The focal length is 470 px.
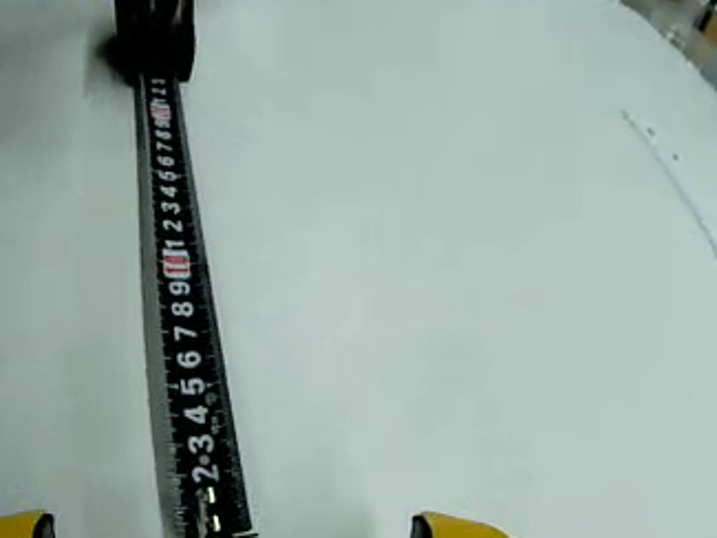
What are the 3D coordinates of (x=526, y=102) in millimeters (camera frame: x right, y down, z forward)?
(133, -123, 324)

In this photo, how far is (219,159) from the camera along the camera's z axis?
0.713ft

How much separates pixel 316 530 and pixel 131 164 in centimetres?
18.3

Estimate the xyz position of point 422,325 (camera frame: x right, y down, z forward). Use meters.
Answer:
(0.028, 0.023, 0.197)

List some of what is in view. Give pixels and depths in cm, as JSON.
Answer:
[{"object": "blade", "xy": [179, 300], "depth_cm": 16.3}, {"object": "end hook", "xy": [208, 528], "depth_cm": 12.2}]

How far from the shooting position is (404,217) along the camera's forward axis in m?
0.226

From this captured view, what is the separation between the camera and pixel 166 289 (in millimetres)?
163

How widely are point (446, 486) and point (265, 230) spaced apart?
13.1cm

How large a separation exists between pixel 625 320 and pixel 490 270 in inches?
3.76

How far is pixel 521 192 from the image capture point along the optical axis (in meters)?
0.263

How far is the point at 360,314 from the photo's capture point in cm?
19.2

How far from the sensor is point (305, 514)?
0.477ft

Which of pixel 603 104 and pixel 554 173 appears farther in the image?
pixel 603 104

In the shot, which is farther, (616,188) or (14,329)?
(616,188)

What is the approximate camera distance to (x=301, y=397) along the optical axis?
0.548ft

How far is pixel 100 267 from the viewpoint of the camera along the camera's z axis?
172mm

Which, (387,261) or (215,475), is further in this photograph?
(387,261)

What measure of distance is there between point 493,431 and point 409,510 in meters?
0.049
